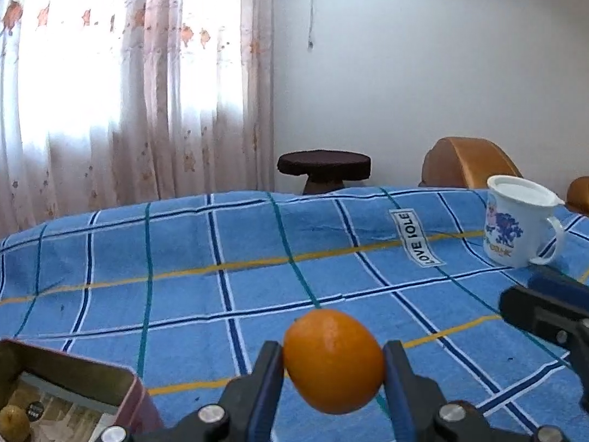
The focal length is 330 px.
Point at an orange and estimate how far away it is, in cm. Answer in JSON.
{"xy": [334, 362], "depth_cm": 10.5}
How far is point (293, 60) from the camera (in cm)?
214.5
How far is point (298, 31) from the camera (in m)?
2.035
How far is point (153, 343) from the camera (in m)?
0.235
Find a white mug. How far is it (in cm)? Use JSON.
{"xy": [518, 205], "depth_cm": 33.4}
